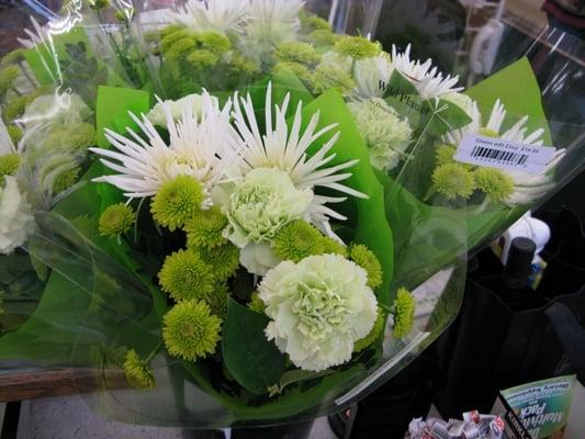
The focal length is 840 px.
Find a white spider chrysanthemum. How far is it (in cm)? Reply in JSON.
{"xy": [293, 154], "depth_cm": 52.8}
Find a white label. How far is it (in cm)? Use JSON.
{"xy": [503, 154], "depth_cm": 58.7}
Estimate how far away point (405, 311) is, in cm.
54.5
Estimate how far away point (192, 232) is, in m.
0.494
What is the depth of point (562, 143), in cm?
63.8
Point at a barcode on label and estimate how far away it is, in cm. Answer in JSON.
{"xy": [498, 155], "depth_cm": 58.8}
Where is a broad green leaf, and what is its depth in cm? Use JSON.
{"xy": [250, 349], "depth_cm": 51.0}
